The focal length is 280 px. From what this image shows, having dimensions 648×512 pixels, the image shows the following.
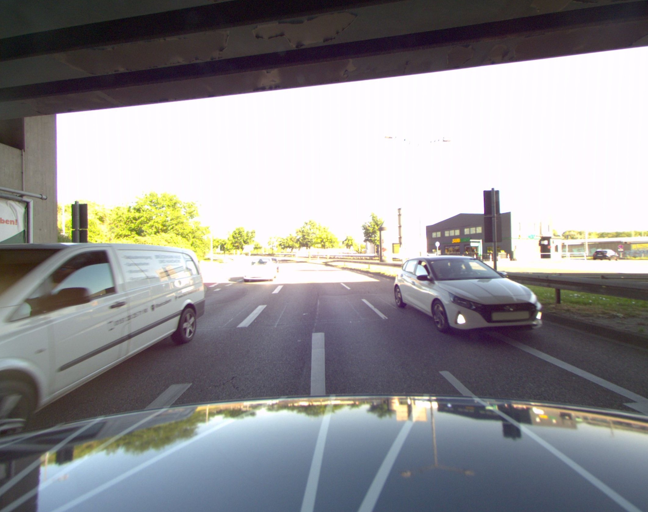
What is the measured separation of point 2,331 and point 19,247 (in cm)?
750

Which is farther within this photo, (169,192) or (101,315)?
(169,192)

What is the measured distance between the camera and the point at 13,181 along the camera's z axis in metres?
7.59

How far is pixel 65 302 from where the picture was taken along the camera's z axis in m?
3.29

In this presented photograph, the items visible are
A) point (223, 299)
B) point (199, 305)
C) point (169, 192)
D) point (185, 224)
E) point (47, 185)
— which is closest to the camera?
point (199, 305)

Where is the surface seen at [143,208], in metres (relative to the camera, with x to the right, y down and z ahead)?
(-34.25, -8.89, 52.84)

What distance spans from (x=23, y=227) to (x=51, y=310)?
24.5 feet

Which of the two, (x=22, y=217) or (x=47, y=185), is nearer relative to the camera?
(x=22, y=217)

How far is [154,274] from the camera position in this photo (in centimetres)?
463

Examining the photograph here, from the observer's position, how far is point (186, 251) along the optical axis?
153 ft

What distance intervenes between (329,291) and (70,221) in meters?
9.96

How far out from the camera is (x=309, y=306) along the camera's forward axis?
9.26 meters

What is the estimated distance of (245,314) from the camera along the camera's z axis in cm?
851

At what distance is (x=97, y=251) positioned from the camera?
1502 centimetres

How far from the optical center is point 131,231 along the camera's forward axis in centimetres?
5470

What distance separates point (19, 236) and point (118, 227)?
199 ft

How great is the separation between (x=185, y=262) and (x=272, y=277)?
42.0 feet

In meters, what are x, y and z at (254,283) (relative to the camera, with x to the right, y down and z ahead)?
(-4.74, 1.84, 18.43)

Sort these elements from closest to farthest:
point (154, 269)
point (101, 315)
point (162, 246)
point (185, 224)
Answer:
point (101, 315)
point (154, 269)
point (162, 246)
point (185, 224)

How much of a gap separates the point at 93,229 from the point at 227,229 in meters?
25.9

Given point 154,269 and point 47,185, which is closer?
point 154,269

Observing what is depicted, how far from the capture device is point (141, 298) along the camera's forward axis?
4.16 metres

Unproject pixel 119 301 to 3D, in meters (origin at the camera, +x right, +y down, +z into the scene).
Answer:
(-2.75, 0.60, 3.75)
